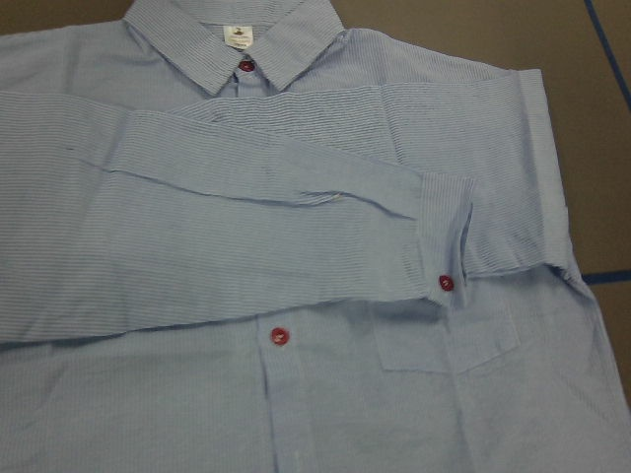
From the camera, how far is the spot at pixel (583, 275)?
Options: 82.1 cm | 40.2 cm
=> 40.2 cm
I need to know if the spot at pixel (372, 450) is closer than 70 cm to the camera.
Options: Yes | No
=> Yes
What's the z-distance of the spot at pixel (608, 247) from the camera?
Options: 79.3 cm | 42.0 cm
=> 42.0 cm
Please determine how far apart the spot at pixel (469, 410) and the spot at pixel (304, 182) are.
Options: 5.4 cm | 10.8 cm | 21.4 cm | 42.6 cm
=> 21.4 cm
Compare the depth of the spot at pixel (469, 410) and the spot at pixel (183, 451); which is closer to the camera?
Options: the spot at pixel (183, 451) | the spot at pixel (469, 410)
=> the spot at pixel (183, 451)
